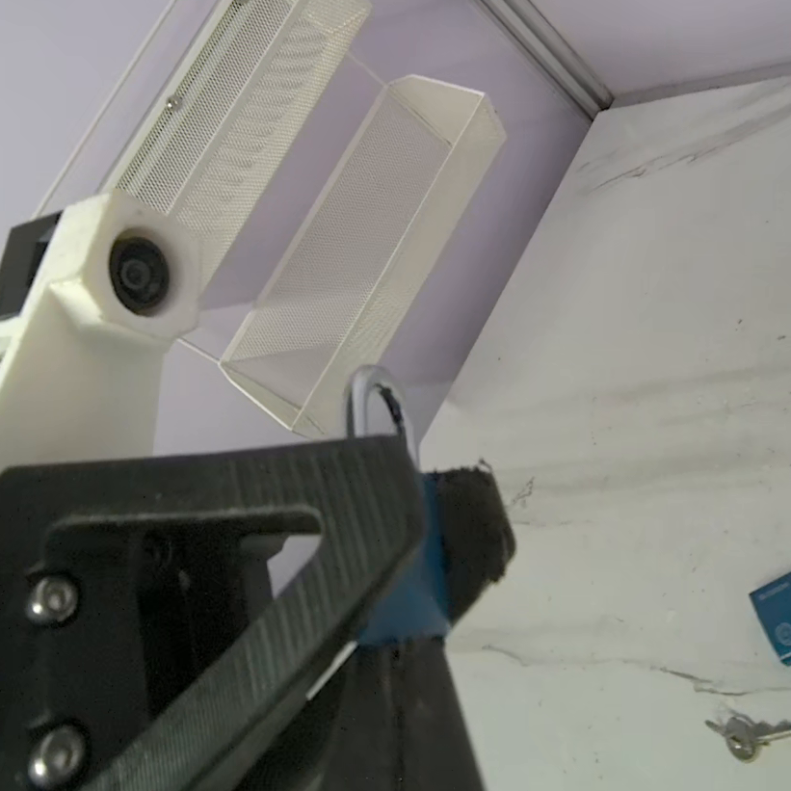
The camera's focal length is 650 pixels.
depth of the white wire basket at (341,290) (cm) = 67.1
